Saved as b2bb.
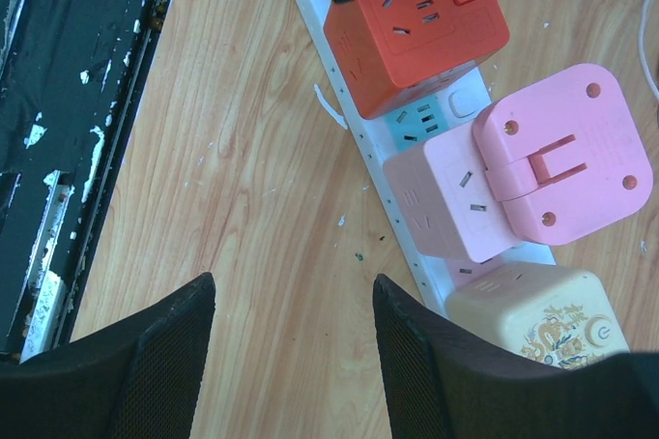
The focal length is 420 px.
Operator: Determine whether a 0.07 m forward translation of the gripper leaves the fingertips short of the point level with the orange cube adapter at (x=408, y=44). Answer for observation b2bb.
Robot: yep
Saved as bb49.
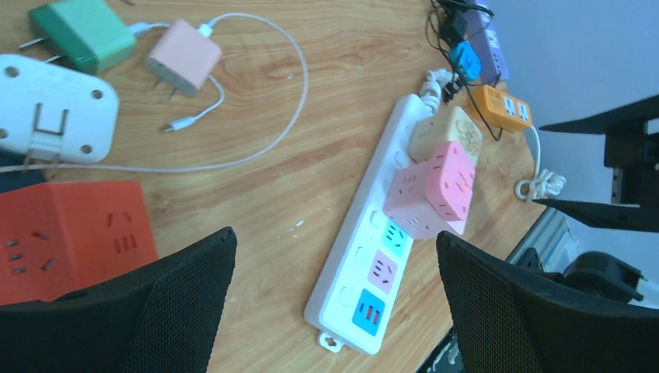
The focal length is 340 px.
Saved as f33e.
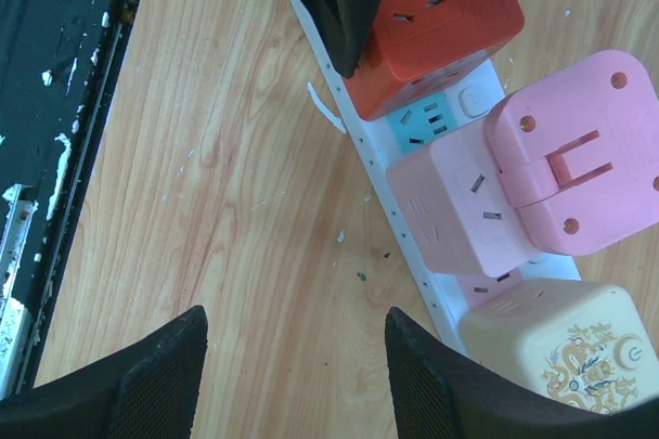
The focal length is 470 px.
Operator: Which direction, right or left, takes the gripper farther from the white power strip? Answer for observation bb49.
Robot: left
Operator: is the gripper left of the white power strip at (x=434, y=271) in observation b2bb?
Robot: yep
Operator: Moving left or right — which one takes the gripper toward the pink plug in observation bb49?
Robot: right
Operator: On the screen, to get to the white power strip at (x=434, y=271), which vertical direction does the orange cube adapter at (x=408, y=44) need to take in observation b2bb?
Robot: down
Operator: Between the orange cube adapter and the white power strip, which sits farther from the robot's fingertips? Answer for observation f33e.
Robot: the white power strip
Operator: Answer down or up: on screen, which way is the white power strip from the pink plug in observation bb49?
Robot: down
